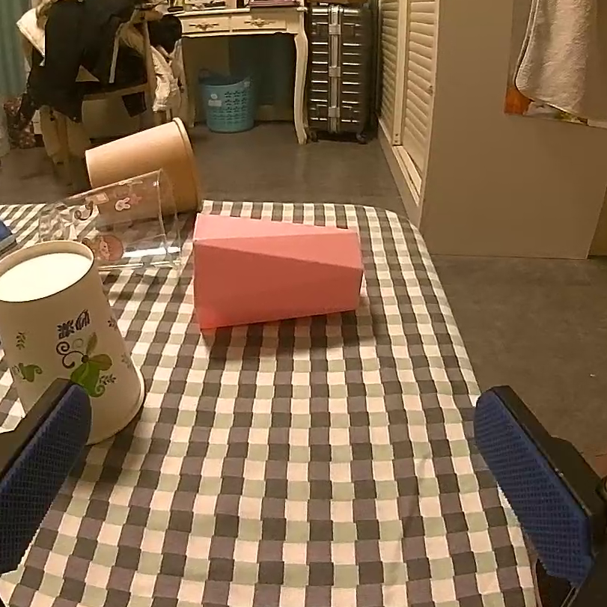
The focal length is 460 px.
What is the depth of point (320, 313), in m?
0.28
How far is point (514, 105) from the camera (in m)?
1.09
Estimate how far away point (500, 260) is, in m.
1.33
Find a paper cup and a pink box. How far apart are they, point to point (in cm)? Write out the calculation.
Paper cup: at (58, 328), depth ~ 17.6 cm
Pink box: at (257, 271), depth ~ 25.5 cm
Offset across the image ~ 8.3 cm
Depth offset = 25.5 - 17.6 = 7.9 cm
Straight-line distance = sqrt(offset across the image**2 + depth offset**2) = sqrt(8.3**2 + 7.9**2) = 11.5 cm
